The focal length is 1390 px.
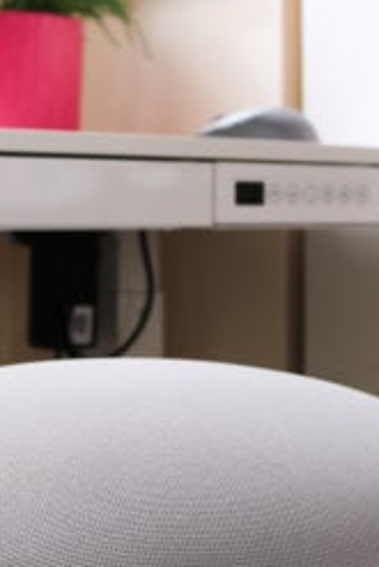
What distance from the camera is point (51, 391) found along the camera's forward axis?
0.64 m

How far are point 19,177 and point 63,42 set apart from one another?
0.47 meters

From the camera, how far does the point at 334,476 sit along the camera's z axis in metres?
0.58

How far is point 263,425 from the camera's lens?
606 mm

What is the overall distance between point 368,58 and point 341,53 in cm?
4

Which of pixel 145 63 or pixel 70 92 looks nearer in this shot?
pixel 70 92

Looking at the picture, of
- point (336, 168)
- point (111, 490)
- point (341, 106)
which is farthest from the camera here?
point (341, 106)

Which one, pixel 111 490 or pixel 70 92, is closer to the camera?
pixel 111 490

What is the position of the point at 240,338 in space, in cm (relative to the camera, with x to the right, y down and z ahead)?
(6, 6, 160)

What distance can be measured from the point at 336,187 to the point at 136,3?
22.7 inches

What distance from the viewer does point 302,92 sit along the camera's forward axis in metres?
1.52

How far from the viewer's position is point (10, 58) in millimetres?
1404

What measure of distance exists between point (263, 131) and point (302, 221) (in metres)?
0.10

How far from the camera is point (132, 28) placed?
1.70 meters

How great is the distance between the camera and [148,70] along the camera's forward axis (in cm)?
170

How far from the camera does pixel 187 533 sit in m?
0.54

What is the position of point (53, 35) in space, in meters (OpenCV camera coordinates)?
(-0.14, -0.26, 1.42)

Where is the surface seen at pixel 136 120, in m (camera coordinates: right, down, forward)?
(-0.07, -0.20, 1.72)

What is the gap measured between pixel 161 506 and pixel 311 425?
0.10m

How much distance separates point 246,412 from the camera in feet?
2.02

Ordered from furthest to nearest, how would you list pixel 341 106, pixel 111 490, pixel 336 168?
pixel 341 106, pixel 336 168, pixel 111 490

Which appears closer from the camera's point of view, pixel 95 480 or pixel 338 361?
pixel 95 480

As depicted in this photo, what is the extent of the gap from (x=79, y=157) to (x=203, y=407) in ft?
1.49
